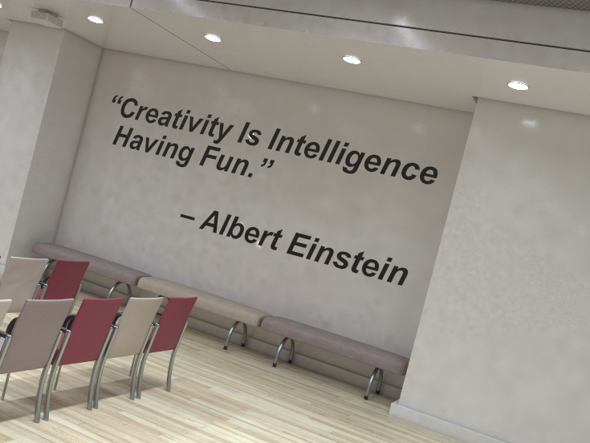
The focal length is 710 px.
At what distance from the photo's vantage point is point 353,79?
8264mm

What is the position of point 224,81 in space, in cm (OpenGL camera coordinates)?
(-97, 192, -975)

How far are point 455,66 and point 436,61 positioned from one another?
182mm

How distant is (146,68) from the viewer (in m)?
10.3

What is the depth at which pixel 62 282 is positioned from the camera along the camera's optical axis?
653 centimetres

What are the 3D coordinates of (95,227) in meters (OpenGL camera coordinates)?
(-2.90, -0.09, -10.34)

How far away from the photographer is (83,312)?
16.2 ft

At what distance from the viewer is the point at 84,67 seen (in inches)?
406

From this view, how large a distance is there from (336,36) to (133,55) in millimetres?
4711

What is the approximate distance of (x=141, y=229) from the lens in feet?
32.9

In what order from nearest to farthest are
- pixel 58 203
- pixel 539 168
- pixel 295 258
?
pixel 539 168 < pixel 295 258 < pixel 58 203

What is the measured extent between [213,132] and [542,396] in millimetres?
5349

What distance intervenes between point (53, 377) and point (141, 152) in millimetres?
5657

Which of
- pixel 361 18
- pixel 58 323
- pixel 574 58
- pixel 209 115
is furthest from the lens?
pixel 209 115

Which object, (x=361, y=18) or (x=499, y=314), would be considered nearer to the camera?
(x=361, y=18)

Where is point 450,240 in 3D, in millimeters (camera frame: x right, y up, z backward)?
(1650, -200, -7557)

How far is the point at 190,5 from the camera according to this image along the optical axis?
7.23 metres

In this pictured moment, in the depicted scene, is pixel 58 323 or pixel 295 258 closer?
pixel 58 323

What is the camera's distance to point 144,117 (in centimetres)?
1019

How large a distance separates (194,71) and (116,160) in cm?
172

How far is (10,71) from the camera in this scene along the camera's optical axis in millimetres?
10100

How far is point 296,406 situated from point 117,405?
1993 millimetres

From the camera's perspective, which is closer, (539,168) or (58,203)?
(539,168)
